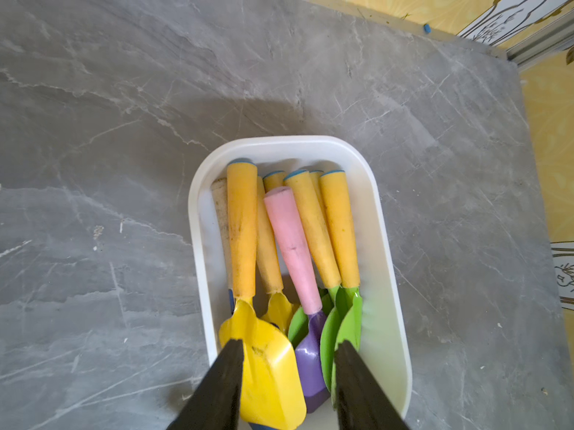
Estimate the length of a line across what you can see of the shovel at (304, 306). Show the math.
True size ≈ 19.7 cm
Edges: (281, 187), (323, 401)
Size in the image = √((323 - 281)² + (401 - 187)²) = 218 px
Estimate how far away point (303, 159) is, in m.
0.227
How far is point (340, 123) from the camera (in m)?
0.302
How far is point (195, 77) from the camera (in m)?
0.244
